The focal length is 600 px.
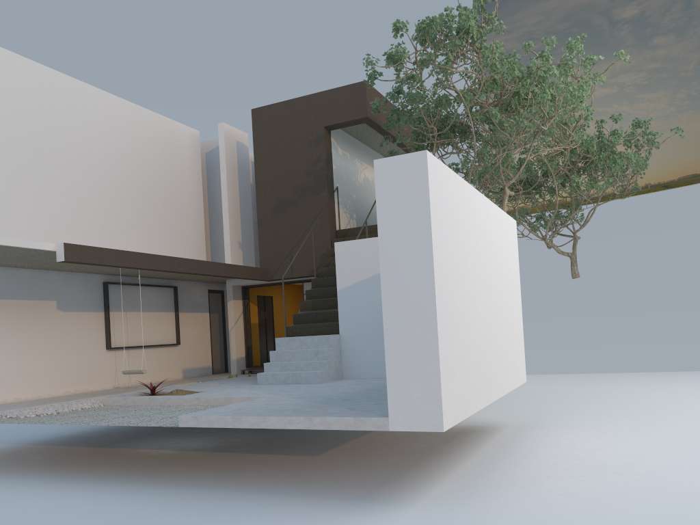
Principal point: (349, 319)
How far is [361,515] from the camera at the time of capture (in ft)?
16.3

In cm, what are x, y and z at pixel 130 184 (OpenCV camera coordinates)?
(-446, -273, 1226)

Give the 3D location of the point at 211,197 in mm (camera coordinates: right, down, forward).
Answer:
(-3452, -3033, 15048)

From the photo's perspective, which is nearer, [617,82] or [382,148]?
[382,148]

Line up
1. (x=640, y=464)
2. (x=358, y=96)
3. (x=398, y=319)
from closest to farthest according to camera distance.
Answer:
(x=398, y=319) → (x=640, y=464) → (x=358, y=96)

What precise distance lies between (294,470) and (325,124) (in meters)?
8.03

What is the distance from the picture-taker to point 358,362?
32.0ft

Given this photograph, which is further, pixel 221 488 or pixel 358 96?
pixel 358 96

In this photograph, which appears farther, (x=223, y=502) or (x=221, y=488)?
(x=221, y=488)

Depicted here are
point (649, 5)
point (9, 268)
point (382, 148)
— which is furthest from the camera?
point (649, 5)

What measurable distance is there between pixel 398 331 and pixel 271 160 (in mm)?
8809

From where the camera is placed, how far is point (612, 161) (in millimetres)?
14925

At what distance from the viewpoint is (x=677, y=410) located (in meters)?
9.40

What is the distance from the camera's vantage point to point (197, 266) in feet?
36.0

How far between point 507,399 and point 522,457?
534 centimetres

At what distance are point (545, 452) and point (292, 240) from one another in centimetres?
746

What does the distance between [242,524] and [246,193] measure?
427 inches

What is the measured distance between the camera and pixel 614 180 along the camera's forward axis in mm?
17067

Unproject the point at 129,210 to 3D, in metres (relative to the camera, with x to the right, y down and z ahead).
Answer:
(-4.46, -2.20, 12.20)

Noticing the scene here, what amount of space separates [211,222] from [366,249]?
665cm

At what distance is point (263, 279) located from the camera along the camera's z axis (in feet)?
42.4

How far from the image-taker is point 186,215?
13.8 m

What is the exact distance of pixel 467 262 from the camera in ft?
20.0
